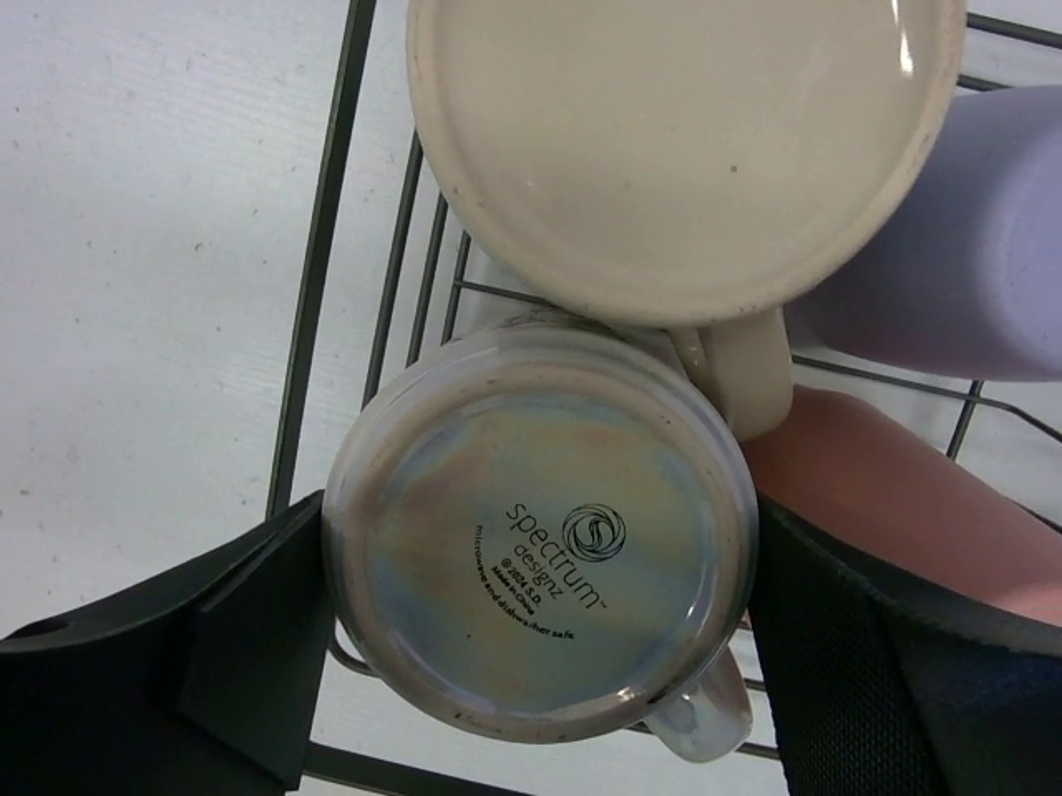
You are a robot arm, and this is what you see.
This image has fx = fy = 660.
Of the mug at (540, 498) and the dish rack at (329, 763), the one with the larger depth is the dish rack.
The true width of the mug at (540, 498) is 0.08 meters.
